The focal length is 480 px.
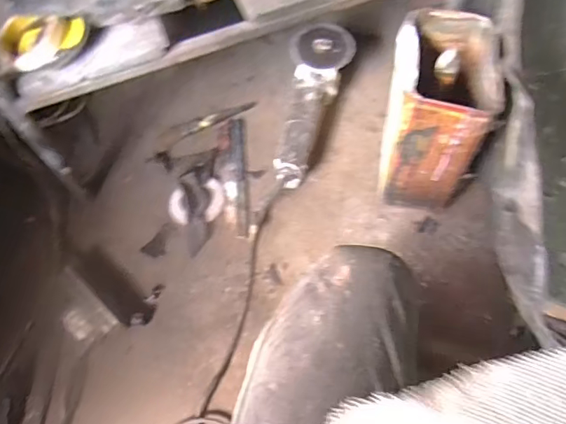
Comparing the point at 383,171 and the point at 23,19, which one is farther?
the point at 383,171

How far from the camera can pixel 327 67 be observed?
2.705 ft

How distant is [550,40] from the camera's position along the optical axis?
0.86m

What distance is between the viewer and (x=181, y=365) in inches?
26.90

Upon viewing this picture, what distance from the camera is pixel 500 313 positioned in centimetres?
68.8

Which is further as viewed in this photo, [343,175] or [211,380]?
[343,175]

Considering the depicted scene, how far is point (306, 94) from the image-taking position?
2.662 feet

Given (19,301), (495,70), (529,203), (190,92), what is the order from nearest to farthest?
(529,203) < (495,70) < (19,301) < (190,92)

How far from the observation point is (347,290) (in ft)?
1.51

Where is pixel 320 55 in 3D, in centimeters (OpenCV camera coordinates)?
(6.4, -26.5, 82.2)

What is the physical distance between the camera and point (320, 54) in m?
0.82

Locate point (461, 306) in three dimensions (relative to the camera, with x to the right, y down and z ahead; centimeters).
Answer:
(27.0, 14.3, 73.6)

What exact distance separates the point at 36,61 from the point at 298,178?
1.352 ft

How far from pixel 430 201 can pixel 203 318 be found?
0.39 meters

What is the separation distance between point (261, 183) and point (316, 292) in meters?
0.37

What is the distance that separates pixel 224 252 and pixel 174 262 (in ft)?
0.27

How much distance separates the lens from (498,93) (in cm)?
58.1

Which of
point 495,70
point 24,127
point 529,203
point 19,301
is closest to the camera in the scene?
point 529,203

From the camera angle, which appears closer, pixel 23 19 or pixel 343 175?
pixel 23 19

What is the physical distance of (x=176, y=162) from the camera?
0.84 m

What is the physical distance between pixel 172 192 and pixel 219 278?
177 millimetres

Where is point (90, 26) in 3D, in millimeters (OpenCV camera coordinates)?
(-245, -236, 612)

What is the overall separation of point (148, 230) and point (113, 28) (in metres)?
0.32
